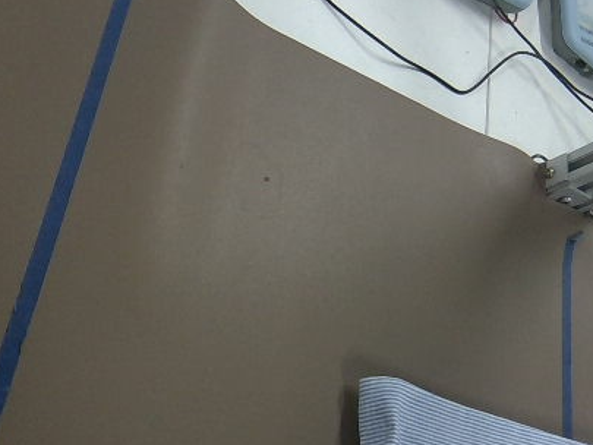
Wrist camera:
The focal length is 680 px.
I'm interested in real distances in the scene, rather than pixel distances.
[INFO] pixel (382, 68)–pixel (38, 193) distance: 42 cm.
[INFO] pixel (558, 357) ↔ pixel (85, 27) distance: 41 cm.
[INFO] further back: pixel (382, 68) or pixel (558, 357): Pixel (382, 68).
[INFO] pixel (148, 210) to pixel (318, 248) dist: 12 cm.
